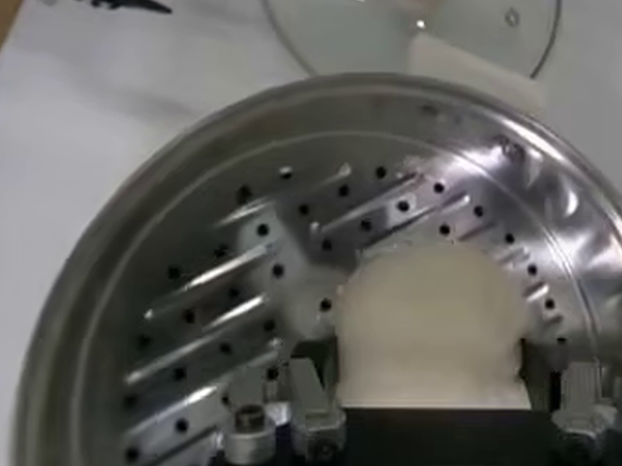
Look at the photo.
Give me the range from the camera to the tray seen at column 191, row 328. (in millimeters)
319
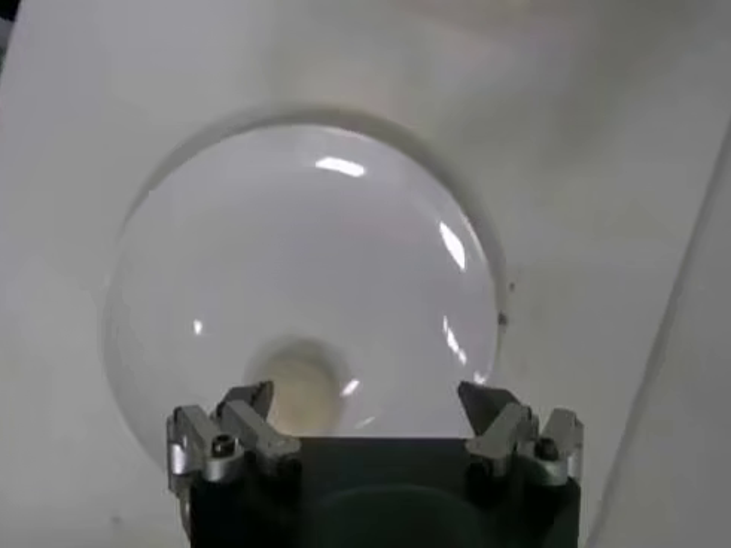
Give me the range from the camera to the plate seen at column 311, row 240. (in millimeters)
400
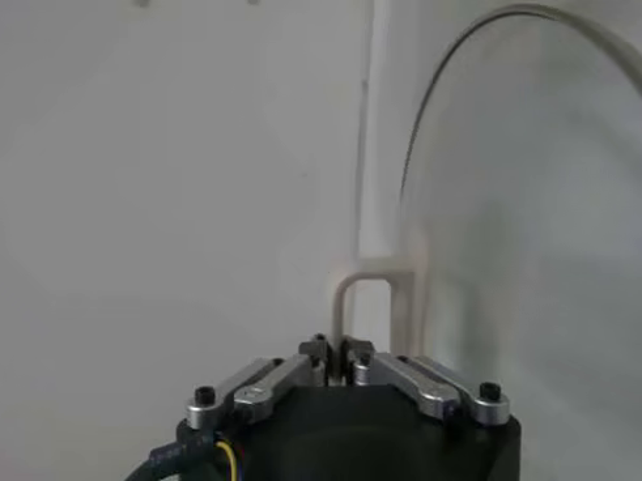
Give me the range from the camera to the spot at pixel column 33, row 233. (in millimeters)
485
